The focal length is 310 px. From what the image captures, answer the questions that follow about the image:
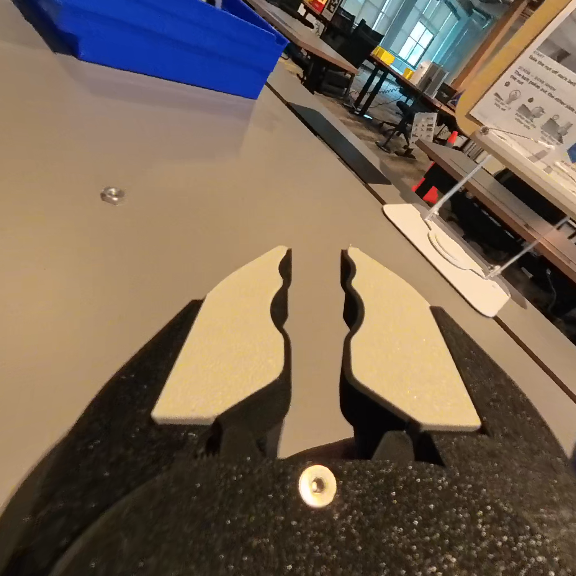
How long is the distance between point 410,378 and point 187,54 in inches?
19.07

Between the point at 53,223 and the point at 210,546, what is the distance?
22.6 cm

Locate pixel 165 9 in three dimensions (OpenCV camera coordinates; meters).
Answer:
(-0.134, -0.311, 0.338)

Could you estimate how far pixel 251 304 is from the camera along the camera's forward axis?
3.64 inches

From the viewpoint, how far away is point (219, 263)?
0.249 m

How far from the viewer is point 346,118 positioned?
158.83 inches

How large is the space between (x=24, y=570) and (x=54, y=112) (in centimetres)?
34.0

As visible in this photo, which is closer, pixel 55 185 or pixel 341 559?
pixel 341 559

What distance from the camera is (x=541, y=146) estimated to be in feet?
1.292

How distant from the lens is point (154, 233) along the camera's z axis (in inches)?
9.43

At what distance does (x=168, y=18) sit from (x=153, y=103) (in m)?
0.097

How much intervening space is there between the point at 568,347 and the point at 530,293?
2.794m

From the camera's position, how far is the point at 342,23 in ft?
12.805

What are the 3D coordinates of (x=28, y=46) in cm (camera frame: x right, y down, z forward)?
(-25.8, -24.4, 32.1)

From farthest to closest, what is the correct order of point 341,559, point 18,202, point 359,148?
point 359,148
point 18,202
point 341,559

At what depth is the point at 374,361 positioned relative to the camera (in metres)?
0.073

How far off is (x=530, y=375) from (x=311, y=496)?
42.0 centimetres

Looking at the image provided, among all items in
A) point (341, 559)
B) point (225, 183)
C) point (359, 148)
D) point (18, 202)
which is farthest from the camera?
point (359, 148)

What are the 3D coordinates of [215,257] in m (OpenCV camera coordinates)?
(-0.056, -0.026, 0.252)

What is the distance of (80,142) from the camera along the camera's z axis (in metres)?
0.267

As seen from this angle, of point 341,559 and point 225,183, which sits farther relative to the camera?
point 225,183

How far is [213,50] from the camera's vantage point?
406mm
